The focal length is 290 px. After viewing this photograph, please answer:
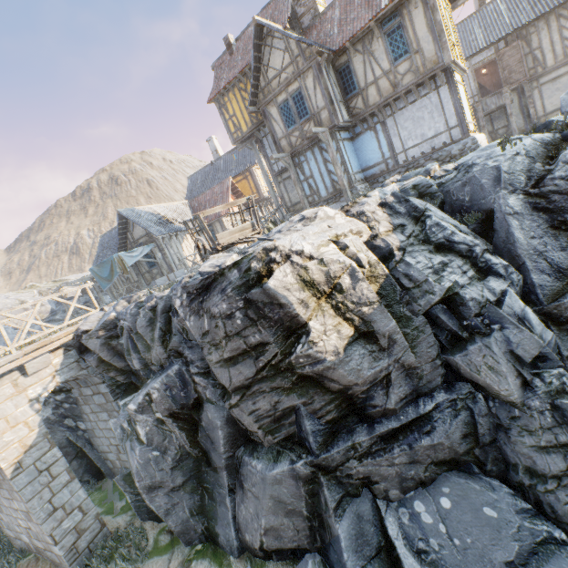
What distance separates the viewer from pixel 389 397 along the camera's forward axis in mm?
6310

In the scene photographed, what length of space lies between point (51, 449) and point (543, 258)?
46.0ft

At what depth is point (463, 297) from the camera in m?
6.06

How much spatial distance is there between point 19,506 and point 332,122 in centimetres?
1790

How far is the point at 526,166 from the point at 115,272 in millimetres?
21530

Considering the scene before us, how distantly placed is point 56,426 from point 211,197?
20.3m

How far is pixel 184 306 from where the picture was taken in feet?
22.7

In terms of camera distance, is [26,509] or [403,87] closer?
[26,509]

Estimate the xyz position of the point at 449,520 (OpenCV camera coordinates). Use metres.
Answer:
(3.37, 4.82, 6.01)

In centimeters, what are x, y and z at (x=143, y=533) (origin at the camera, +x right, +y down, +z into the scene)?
(-419, 745, 879)

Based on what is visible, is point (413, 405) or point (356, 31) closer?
point (413, 405)

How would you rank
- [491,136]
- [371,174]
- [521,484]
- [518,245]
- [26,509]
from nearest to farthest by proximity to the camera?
[521,484] → [518,245] → [26,509] → [371,174] → [491,136]

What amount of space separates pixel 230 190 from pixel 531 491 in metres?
25.1

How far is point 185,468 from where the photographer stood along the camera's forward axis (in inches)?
305

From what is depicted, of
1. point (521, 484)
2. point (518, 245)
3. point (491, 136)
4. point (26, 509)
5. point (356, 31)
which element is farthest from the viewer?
point (491, 136)

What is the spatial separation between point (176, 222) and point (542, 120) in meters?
26.4

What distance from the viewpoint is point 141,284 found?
930 inches

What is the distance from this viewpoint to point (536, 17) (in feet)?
53.2

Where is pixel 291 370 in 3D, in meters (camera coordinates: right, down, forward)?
(0.16, 1.88, 6.36)

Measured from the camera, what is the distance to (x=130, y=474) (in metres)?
9.33

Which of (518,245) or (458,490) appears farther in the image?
(518,245)

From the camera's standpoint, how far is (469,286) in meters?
6.28

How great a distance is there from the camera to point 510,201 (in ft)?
23.9
